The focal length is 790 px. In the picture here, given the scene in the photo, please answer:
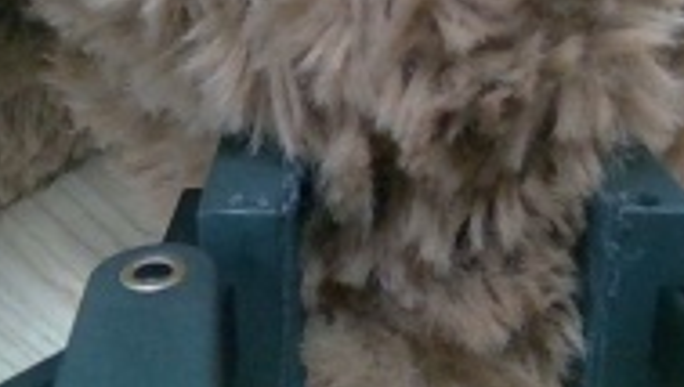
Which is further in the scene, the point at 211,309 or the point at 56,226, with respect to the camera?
the point at 56,226

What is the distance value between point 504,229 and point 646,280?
0.044ft

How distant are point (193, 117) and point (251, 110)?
1.1 centimetres

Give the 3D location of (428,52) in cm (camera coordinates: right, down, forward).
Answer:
(0.8, -1.3, 7.1)

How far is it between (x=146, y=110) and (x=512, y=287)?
0.046m

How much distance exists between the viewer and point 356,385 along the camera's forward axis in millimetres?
85

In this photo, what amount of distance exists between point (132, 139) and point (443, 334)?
0.045m

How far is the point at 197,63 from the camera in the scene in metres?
0.080

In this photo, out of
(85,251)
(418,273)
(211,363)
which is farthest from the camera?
(85,251)

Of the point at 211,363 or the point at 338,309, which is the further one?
the point at 338,309

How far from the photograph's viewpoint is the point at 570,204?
0.076 meters

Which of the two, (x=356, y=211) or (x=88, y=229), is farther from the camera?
(x=88, y=229)

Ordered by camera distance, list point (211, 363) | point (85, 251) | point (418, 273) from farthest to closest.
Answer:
point (85, 251), point (418, 273), point (211, 363)

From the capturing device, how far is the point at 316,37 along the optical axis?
0.074 meters

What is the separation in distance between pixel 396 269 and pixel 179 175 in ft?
0.104

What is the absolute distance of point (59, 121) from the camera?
174 millimetres

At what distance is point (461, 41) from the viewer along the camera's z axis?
0.069 meters

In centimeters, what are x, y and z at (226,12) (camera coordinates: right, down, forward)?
(-1.2, -1.8, 7.7)

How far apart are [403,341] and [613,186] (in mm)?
27

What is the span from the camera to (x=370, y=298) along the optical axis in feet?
0.277

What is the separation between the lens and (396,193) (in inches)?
3.09

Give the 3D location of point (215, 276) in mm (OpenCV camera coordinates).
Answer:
(-11, 7, 69)

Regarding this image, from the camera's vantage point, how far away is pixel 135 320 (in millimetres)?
64
